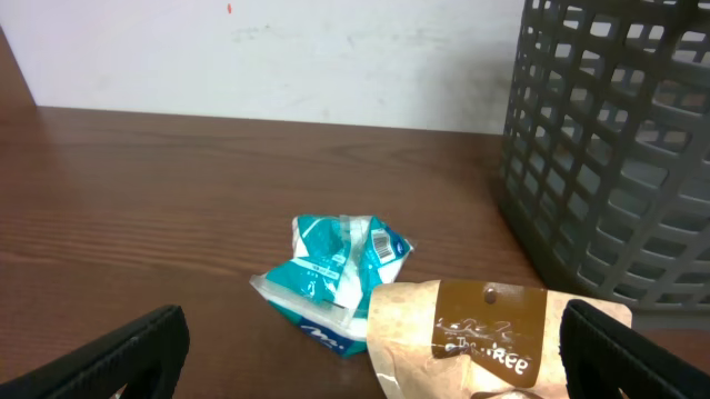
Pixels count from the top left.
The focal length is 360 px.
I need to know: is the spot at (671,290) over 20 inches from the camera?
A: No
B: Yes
A: No
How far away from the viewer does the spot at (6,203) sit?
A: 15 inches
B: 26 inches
A: 15 inches
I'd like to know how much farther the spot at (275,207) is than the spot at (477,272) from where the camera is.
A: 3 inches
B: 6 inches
A: 3 inches
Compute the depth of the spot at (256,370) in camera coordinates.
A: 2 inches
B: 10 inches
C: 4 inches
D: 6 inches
B: 10 inches
